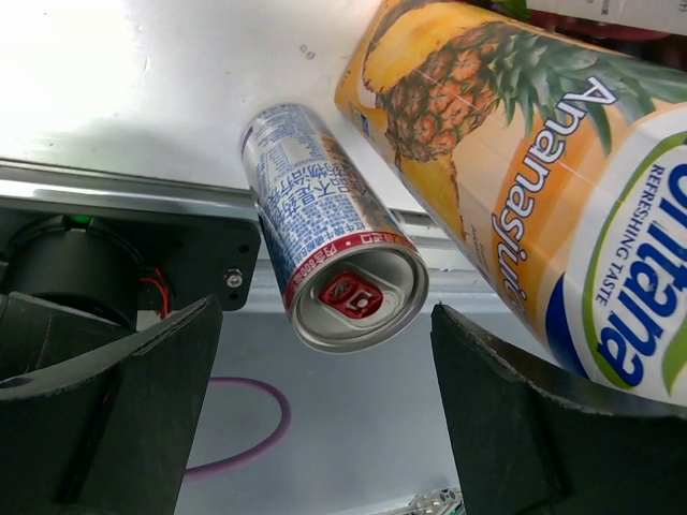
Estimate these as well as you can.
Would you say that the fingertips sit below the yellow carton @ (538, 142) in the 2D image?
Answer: yes
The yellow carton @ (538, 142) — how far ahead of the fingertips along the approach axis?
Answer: 0.5 inches
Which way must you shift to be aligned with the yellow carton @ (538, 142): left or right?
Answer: right
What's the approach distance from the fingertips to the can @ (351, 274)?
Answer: 0.3 inches
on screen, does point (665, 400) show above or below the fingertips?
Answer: below
